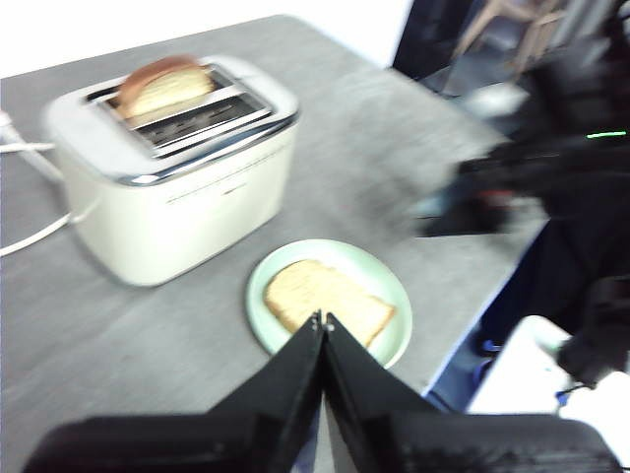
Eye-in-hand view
| depth to the spot at (x=275, y=35) | 1.039 metres |
| depth to the spot at (x=410, y=234) | 0.691 metres |
| depth to the spot at (x=605, y=421) | 0.530 metres |
